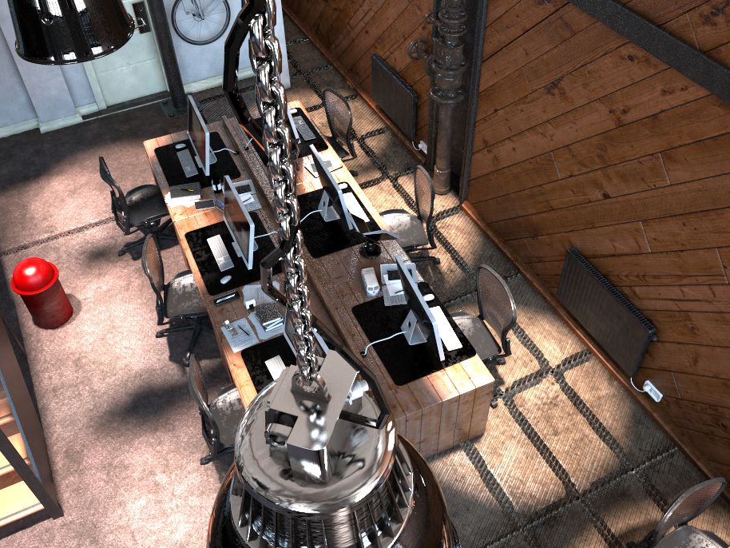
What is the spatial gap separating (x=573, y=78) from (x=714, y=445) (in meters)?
2.92

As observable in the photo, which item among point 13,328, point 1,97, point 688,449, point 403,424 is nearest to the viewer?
point 403,424

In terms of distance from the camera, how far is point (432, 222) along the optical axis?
7.48 metres

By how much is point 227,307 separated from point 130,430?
130 centimetres

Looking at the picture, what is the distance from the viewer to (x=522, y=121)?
611cm

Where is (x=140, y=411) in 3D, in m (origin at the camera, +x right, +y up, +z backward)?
(-1.89, -1.16, -5.94)

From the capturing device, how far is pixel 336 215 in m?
6.46

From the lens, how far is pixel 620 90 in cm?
491

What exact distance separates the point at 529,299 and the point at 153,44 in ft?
18.6

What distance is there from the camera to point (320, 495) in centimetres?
82

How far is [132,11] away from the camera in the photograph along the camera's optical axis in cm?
847

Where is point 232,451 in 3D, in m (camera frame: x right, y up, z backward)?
(-1.05, -1.40, -5.58)

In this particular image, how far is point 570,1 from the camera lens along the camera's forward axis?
4.98m

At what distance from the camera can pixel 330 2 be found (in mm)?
9143

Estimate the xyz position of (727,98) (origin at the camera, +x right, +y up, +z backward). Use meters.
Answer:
(2.08, 1.01, -4.09)

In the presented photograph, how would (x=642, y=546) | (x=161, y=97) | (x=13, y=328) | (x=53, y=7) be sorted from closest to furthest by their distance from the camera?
(x=53, y=7) → (x=642, y=546) → (x=13, y=328) → (x=161, y=97)

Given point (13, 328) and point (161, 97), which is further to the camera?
point (161, 97)

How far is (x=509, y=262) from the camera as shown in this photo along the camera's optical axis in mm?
7055

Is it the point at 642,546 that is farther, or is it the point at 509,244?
the point at 509,244

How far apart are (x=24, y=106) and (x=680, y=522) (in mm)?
8265

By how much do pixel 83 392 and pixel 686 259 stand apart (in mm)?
4916

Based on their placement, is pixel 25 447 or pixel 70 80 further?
pixel 70 80

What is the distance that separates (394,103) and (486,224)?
192 cm
